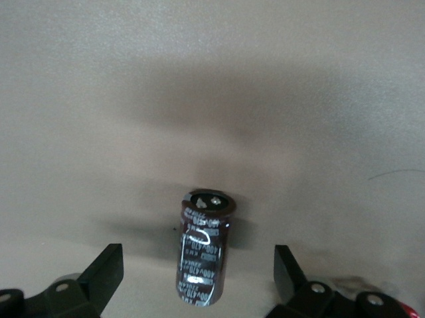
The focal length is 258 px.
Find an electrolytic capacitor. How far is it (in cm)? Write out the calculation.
Pixel: (204, 247)
Edges: (193, 305), (211, 189)
Size in the image = √((211 − 193)² + (305 − 189)²) = 117 px
True size ≈ 6.7 cm
Depth = focal length × true size ÷ size in the image = 258 × 6.7 ÷ 117 = 14.8 cm
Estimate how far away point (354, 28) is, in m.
0.126
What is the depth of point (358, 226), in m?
0.162
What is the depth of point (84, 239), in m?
0.168
